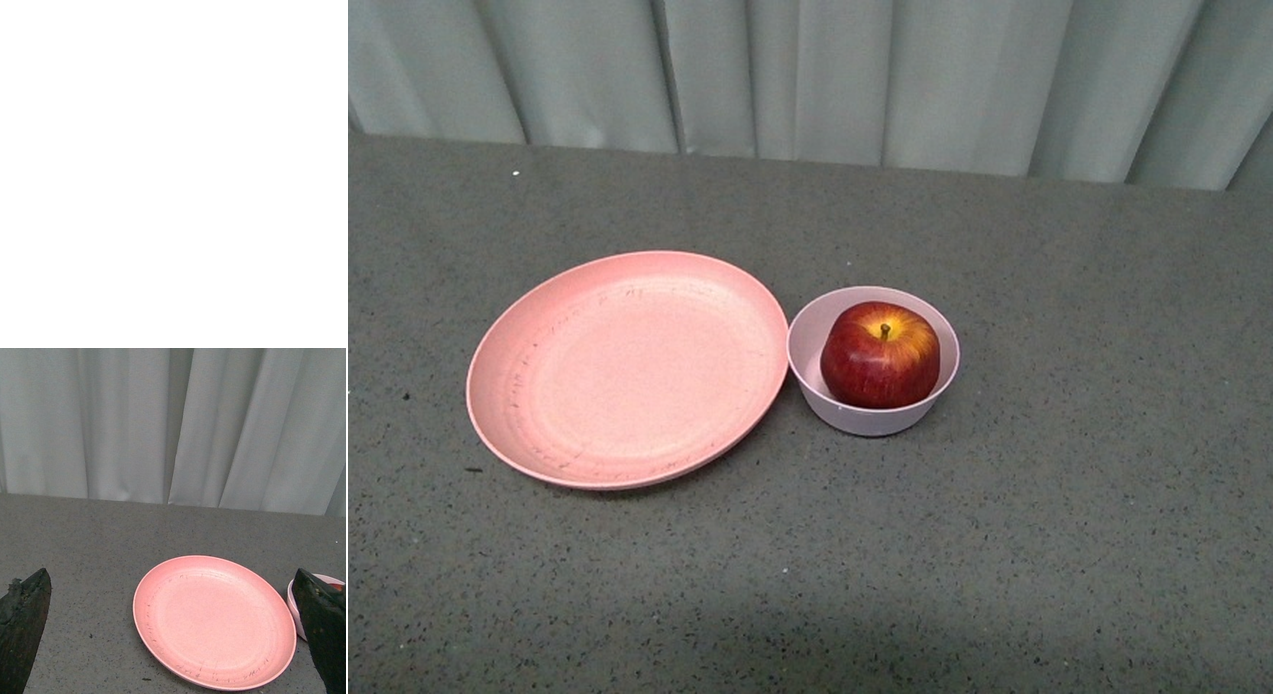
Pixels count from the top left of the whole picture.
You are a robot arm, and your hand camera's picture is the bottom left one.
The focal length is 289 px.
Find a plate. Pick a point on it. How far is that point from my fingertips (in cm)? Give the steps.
Where the fingertips would meet: pixel (171, 577), depth ≈ 10.2 cm
Plate: pixel (215, 620), depth ≈ 42.0 cm
Forward = object depth - fingertip depth = 42.0 - 10.2 = 31.8 cm
Right of the fingertips ≈ 9.6 cm
Down from the fingertips ≈ 12.1 cm
Distance = √(forward² + right² + down²) = √(31.8² + 9.6² + 12.1²) = 35.4 cm
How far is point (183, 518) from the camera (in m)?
0.673
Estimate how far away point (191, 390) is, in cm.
55.4
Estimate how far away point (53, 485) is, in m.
0.712
